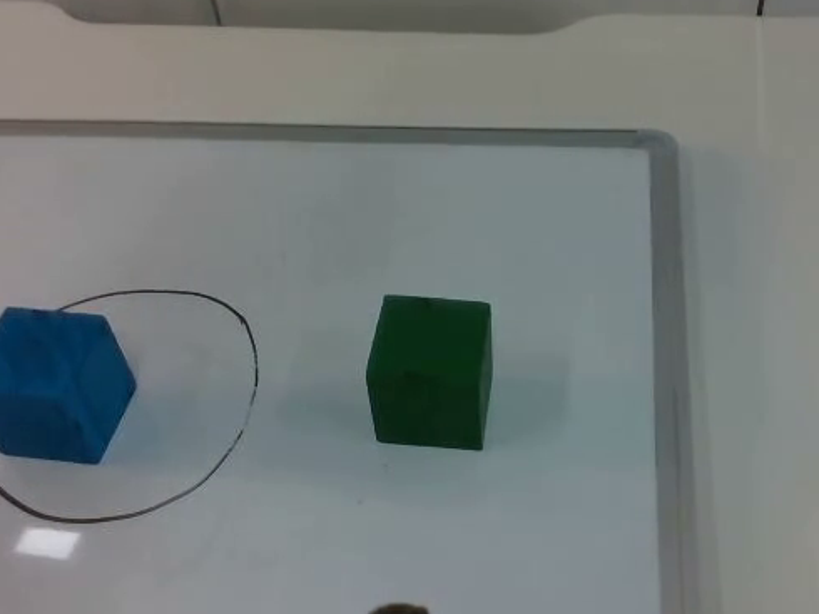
direct distance the green cube near column 428, row 372–the blue cube near column 49, row 385: 6.4 inches
object width the green cube near column 428, row 372: 2.1 inches
depth at the blue cube near column 49, row 385: 17.3 inches
the green cube near column 428, row 372 depth value: 17.0 inches
